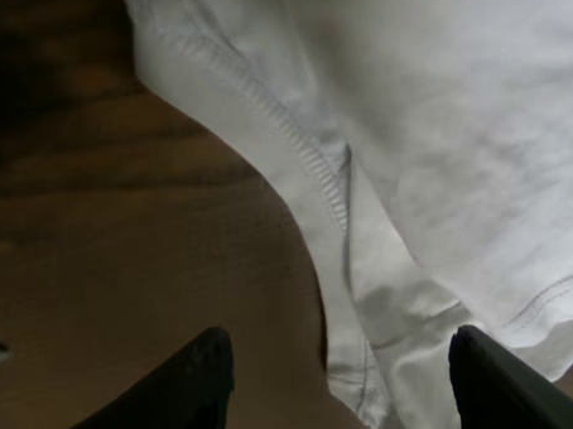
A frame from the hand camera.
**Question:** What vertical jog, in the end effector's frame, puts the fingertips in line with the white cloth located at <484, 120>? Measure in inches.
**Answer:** up by 1.5 inches

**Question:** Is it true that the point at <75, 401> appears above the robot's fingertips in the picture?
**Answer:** no

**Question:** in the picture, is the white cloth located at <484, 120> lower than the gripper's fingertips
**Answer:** no

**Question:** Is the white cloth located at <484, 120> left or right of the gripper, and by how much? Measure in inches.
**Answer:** right by 1.8 inches

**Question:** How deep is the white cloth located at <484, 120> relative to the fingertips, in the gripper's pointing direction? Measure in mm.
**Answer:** about 56 millimeters

